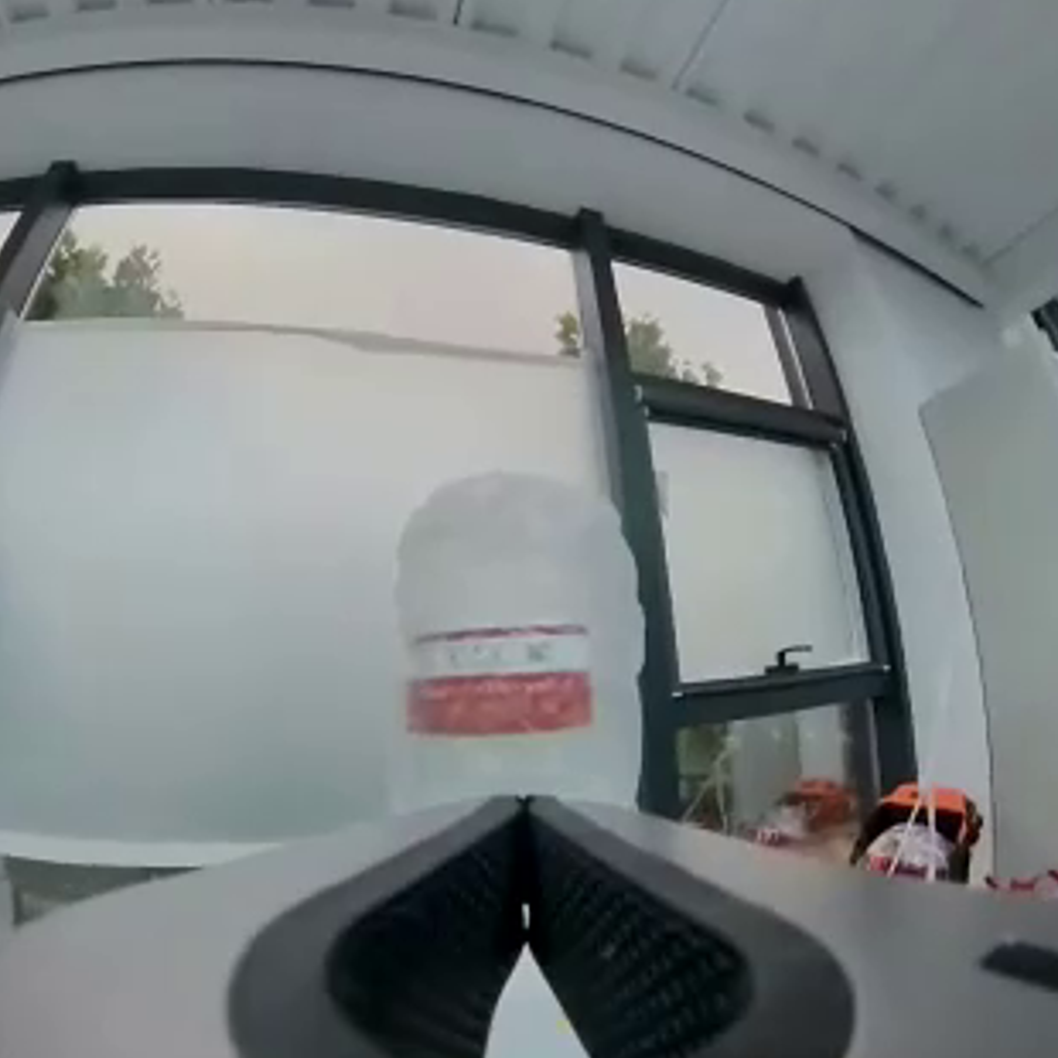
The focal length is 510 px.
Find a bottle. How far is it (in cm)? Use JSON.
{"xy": [520, 612], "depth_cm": 48.3}
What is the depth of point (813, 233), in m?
1.587
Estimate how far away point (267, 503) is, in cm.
106.8
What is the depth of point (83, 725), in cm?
84.1
